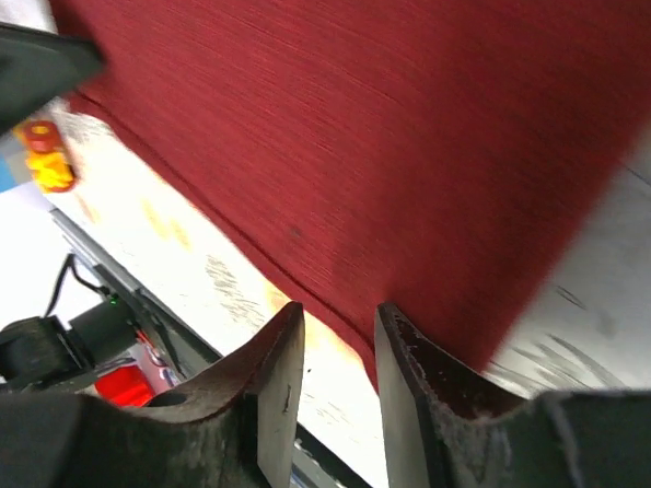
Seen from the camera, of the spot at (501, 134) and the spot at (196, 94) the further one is the spot at (196, 94).
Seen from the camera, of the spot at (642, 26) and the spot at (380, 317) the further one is the spot at (380, 317).
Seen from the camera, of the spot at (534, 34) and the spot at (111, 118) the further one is the spot at (111, 118).
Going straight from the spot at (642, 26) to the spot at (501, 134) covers 2.9 centimetres.
